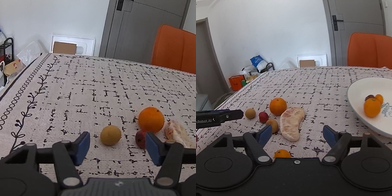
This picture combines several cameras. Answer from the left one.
Prompt: Width of the yellow-brown round fruit at (110, 135) please.
Response: The physical width of the yellow-brown round fruit at (110, 135) comes out to 1.1 in.

Prompt: Depth check: which is nearer the camera, the small red fruit at (140, 139) or the grey door at (152, 2)?
Response: When the small red fruit at (140, 139) and the grey door at (152, 2) are compared by distance to the camera, the closer is the small red fruit.

